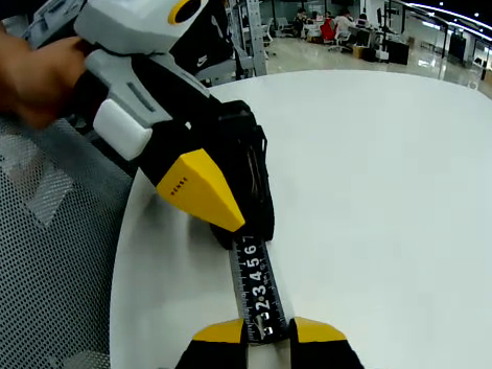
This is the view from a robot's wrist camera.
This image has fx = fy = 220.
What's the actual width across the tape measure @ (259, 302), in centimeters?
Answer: about 2.4 cm
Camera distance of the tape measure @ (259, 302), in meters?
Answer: about 0.119 m
